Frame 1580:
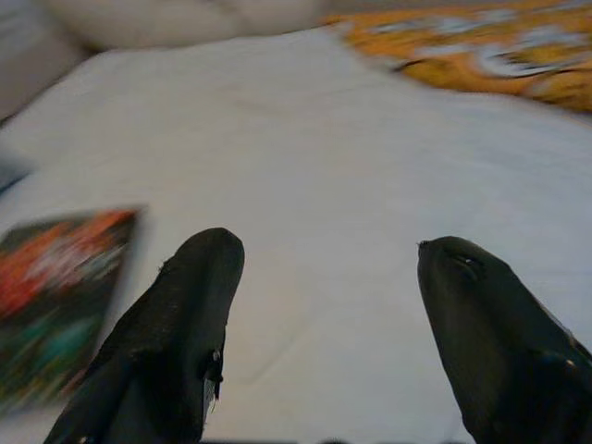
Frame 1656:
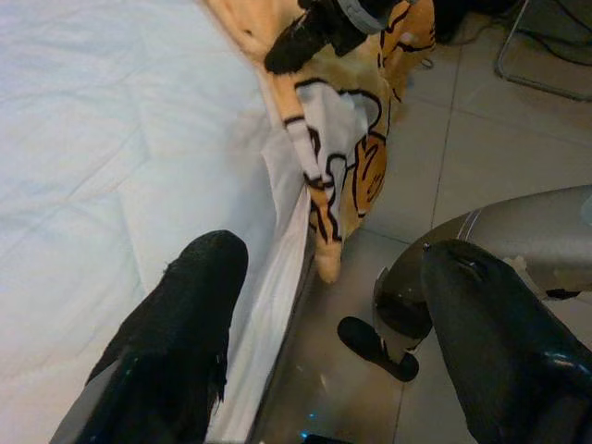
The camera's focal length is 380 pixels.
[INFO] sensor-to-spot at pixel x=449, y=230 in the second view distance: 15.6in
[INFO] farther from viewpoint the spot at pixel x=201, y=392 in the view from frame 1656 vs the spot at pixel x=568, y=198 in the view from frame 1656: The spot at pixel x=568, y=198 in the view from frame 1656
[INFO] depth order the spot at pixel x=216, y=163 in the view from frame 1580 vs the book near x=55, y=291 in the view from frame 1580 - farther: The spot at pixel x=216, y=163 in the view from frame 1580
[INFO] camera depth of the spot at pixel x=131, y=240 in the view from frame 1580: 14.1in
